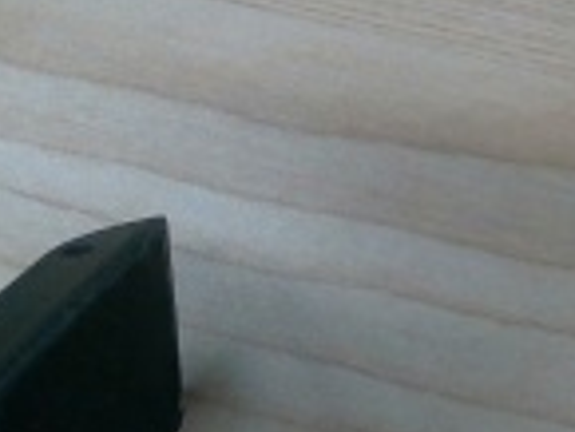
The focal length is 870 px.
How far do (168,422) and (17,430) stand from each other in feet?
0.116

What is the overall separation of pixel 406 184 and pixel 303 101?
20 millimetres

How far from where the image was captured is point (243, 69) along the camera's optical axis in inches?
5.03

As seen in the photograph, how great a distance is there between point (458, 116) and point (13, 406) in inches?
2.90

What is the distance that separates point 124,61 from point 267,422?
0.193 ft

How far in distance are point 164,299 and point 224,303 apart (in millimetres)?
22

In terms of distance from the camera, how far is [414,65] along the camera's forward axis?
124mm

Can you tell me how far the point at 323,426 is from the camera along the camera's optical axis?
0.331ft

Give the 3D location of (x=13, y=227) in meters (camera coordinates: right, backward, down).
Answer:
(-0.035, -0.120, 0.002)

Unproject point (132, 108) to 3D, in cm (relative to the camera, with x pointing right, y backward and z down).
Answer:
(-2.1, -12.7, -1.5)

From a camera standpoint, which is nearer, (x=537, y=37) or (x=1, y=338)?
(x=1, y=338)

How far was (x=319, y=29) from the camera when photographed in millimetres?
129

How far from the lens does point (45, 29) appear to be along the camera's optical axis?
13.6 centimetres

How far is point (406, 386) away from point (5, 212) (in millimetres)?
58

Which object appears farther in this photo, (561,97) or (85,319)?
(561,97)

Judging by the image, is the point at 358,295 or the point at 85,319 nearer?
the point at 85,319

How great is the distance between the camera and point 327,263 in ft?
0.363

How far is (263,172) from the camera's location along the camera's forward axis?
11.9 cm

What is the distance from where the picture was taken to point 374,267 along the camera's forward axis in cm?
10.9

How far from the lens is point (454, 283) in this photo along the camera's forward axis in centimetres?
10.7

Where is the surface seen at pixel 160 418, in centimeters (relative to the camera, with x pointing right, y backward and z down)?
(-1.3, -9.7, 2.2)
